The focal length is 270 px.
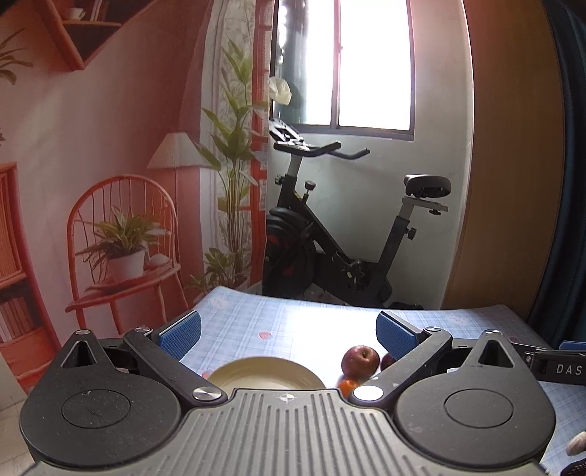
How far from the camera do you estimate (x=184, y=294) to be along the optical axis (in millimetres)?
1020

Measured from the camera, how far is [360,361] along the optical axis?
408mm

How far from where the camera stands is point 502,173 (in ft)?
1.905

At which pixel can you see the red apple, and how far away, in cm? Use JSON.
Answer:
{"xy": [359, 361], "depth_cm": 40.8}

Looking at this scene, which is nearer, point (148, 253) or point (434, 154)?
point (148, 253)

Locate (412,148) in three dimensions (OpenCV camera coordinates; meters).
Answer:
(0.645, -0.512, 1.240)

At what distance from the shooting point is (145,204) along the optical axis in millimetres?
799

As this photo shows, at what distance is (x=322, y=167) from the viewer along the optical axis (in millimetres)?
1533

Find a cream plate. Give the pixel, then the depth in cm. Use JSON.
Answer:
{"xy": [267, 373], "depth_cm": 42.9}

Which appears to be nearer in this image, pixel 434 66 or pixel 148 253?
pixel 148 253

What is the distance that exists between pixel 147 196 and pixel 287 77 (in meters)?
1.423

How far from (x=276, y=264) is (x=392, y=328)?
4.471ft

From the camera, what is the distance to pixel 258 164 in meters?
1.214

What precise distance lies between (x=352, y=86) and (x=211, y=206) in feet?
3.865

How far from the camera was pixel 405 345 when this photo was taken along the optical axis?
0.104 m

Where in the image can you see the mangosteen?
(386, 361)

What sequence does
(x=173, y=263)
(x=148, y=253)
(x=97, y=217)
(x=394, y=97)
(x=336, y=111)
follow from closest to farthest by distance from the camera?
(x=97, y=217)
(x=148, y=253)
(x=173, y=263)
(x=394, y=97)
(x=336, y=111)

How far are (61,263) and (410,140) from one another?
5.159 feet

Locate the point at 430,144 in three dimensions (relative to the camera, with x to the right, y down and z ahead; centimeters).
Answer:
(73.3, -52.6, 119.4)

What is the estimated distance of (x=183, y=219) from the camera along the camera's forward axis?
94.7 centimetres
